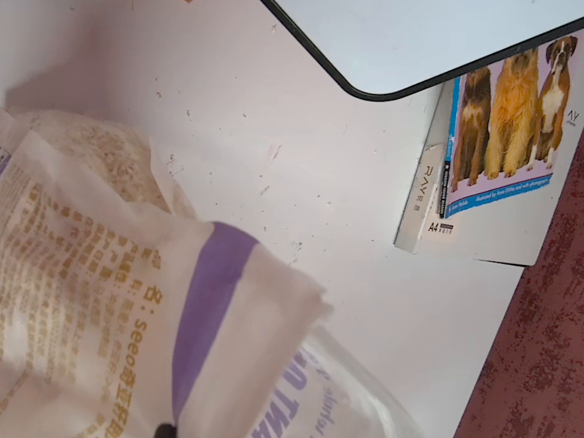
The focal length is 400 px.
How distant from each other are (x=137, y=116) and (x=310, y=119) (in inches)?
5.38

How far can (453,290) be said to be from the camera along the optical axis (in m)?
0.50

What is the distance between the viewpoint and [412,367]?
49.0 centimetres

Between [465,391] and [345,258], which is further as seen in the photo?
[465,391]

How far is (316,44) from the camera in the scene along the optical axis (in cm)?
24.1

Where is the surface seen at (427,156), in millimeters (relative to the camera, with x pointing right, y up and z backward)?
(111, 52, -402)

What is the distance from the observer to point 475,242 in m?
0.47

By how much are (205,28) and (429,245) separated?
0.910ft

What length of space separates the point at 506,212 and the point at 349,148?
21.8 cm

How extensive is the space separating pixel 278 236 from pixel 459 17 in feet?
0.57

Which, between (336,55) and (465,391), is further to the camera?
(465,391)

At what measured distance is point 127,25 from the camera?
0.720 ft

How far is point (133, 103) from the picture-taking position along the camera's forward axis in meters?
0.23

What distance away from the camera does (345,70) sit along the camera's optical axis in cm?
25.5

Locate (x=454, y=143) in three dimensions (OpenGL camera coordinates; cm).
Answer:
(12.6, 5.8, -38.2)

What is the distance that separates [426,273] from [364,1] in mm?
302

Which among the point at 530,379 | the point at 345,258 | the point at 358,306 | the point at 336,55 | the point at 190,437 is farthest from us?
the point at 530,379

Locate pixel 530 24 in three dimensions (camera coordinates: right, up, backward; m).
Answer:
(0.104, 0.084, -0.222)

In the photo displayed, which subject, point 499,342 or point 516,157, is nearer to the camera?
point 516,157

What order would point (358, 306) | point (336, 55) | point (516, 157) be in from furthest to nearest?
point (516, 157), point (358, 306), point (336, 55)

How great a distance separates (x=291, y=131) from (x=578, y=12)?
0.515 ft

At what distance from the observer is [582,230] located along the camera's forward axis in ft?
2.00

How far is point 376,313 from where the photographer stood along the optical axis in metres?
0.43
